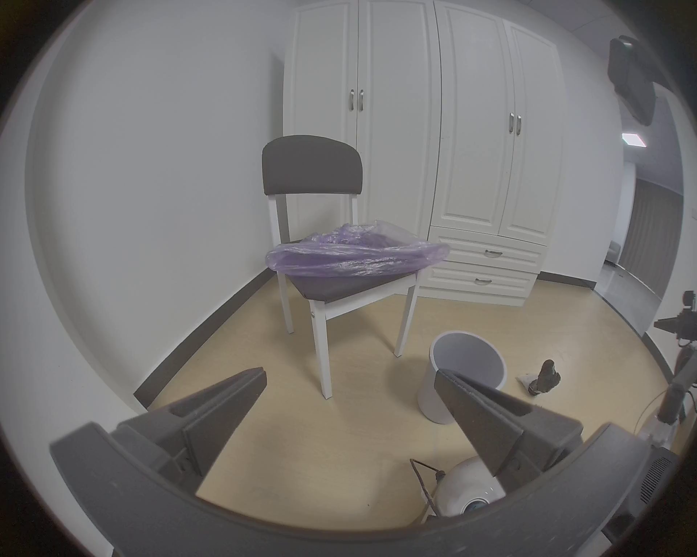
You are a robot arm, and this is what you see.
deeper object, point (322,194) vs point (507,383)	point (322,194)
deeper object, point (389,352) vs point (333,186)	point (389,352)
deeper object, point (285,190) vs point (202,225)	point (202,225)
